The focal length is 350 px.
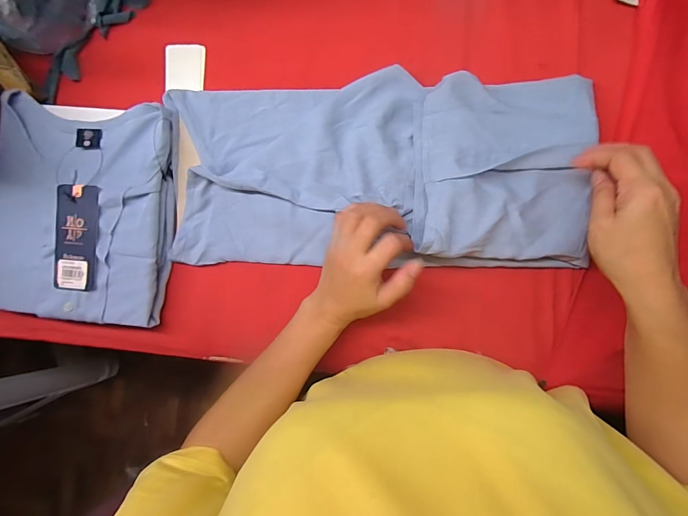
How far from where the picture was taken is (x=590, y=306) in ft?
1.214

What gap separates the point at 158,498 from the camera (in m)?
0.280

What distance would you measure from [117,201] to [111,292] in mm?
106

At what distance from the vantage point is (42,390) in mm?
1133

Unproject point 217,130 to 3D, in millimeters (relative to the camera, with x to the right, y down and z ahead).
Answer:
(-149, -153, 434)

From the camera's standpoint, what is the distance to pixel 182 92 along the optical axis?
0.434 m

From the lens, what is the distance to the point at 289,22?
43.0cm

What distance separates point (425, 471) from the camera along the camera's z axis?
20.1 cm

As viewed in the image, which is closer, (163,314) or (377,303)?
(377,303)

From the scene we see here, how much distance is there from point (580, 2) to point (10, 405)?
153.0 cm

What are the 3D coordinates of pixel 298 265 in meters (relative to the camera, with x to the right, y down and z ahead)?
(-0.052, 0.008, 0.425)

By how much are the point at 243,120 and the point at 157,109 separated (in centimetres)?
9.8

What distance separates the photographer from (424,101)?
0.377m

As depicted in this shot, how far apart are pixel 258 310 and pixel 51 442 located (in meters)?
1.510

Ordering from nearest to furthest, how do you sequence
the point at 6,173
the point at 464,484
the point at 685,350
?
the point at 464,484 < the point at 685,350 < the point at 6,173

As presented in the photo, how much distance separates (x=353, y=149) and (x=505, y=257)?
0.202m

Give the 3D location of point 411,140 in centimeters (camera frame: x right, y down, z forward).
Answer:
(7.6, -13.0, 38.3)

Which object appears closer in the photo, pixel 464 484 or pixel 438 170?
pixel 464 484

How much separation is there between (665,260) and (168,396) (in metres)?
1.697

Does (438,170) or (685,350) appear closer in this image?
(685,350)

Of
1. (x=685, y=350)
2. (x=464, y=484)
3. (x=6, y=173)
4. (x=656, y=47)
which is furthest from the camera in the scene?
(x=6, y=173)

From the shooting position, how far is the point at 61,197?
42.6 centimetres

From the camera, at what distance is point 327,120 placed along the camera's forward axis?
15.66 inches
